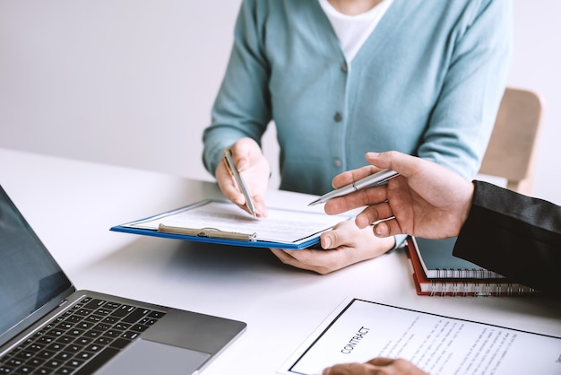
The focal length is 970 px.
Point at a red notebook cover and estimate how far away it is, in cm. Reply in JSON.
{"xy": [461, 283], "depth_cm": 109.3}
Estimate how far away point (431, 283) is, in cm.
109.4
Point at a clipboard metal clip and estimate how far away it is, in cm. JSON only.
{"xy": [207, 232], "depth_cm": 109.8}
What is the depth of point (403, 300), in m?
1.087
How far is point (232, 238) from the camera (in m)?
1.087
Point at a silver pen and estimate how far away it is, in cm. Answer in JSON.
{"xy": [358, 185], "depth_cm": 110.5}
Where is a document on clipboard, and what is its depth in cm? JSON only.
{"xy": [236, 226], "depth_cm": 118.4}
